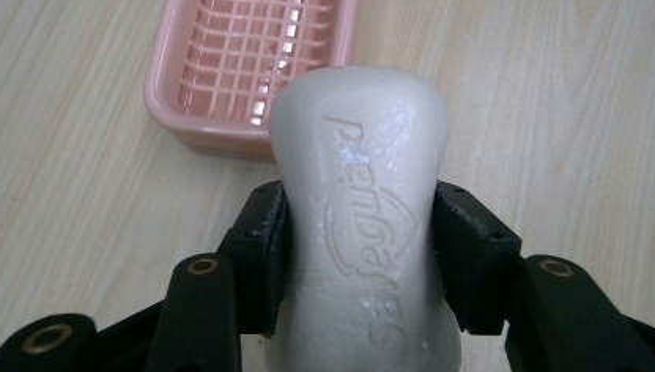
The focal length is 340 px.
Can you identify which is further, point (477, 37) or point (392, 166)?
point (477, 37)

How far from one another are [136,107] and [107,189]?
45 millimetres

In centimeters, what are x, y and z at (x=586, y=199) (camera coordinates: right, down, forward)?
(12.5, 0.6, 16.3)

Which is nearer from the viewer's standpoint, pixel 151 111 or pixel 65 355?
pixel 65 355

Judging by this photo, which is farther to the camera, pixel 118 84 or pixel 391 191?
pixel 118 84

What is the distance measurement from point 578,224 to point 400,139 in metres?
0.136

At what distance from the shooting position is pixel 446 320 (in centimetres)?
7.7

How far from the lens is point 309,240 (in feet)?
0.243

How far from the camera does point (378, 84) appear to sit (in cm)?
8.0

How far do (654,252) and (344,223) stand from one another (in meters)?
0.173

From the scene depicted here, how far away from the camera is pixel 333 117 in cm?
7.8

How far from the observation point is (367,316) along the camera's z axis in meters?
0.069

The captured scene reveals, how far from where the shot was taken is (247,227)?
7.2 cm

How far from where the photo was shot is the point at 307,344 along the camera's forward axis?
7.0cm

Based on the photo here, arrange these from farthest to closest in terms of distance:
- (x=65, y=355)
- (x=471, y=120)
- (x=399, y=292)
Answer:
(x=471, y=120) → (x=399, y=292) → (x=65, y=355)

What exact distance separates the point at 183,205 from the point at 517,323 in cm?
14.9

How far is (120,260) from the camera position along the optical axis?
6.42 inches

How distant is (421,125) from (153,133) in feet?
0.481

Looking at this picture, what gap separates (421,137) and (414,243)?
24 mm

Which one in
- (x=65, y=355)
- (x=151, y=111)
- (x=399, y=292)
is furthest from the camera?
(x=151, y=111)

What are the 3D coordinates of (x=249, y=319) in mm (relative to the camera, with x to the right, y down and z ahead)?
(-16, 28, 72)

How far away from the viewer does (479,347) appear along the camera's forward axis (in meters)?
0.152

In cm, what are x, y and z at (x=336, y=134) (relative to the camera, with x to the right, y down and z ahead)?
(0.2, -1.2, 7.7)
